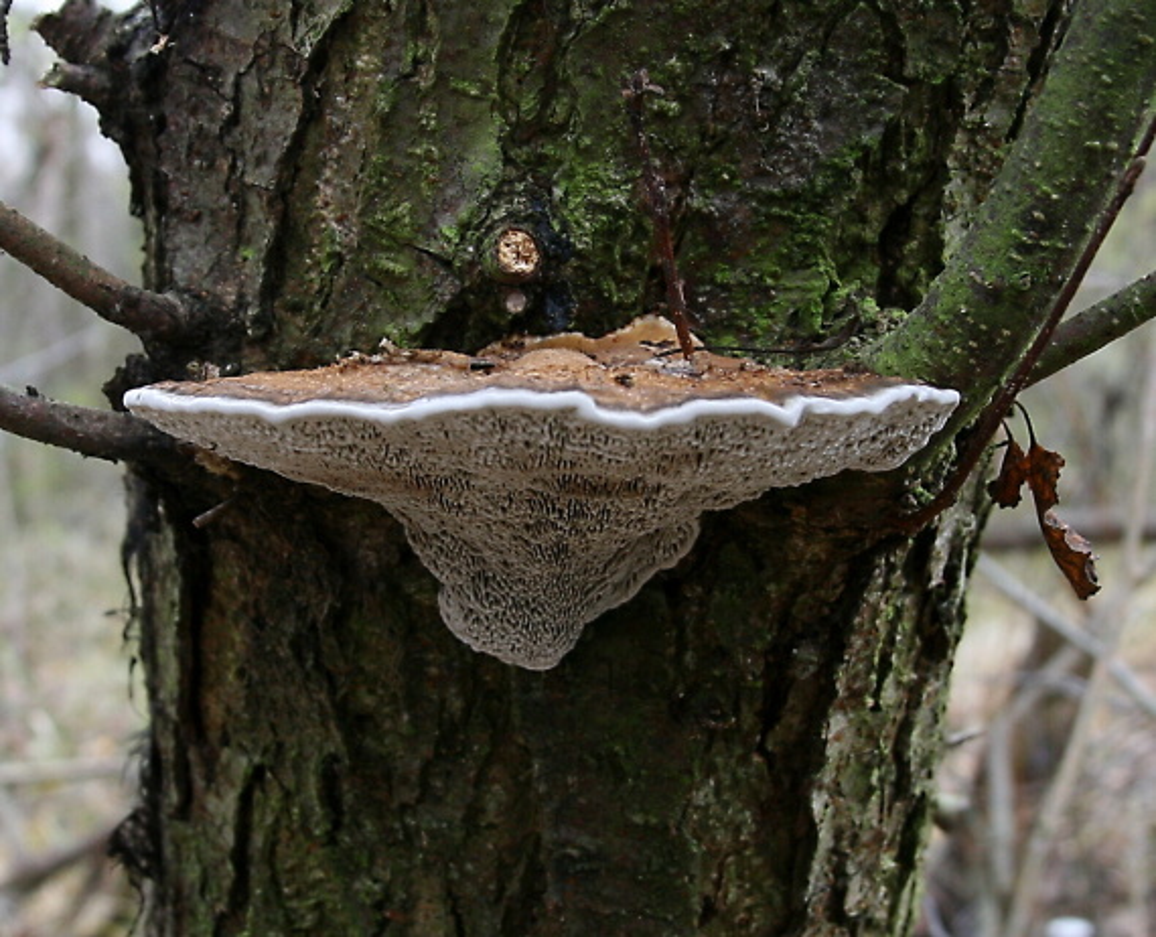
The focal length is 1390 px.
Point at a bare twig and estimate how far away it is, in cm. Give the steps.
Pixel: (1037, 343)
Edge pixels: (915, 530), (1154, 116)
Size in the image = sqrt((1154 - 915)^2 + (530 - 116)^2) = 478 px
True size: about 8.5 cm
Depth = focal length * true size / size in the image = 1390 * 8.5 / 478 = 24.7 cm
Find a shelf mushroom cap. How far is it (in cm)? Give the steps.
Pixel: (550, 457)
Edge pixels: (130, 408), (940, 426)
Size in the image = sqrt((940 - 130)^2 + (426 - 408)^2) = 810 px
True size: about 13.0 cm
Depth = focal length * true size / size in the image = 1390 * 13.0 / 810 = 22.3 cm
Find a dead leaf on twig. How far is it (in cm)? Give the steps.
Pixel: (1045, 499)
Edge pixels: (1004, 424), (1092, 595)
Size in the image = sqrt((1092 - 1004)^2 + (595 - 424)^2) = 192 px
True size: about 3.7 cm
Depth = focal length * true size / size in the image = 1390 * 3.7 / 192 = 26.8 cm
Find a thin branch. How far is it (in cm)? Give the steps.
Pixel: (660, 207)
Edge pixels: (635, 71), (688, 359)
Size in the image = sqrt((688 - 635)^2 + (359 - 71)^2) = 293 px
True size: about 5.1 cm
Depth = focal length * true size / size in the image = 1390 * 5.1 / 293 = 24.2 cm
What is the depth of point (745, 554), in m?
0.282
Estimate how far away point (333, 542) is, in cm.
30.0
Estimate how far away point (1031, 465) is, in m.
0.273
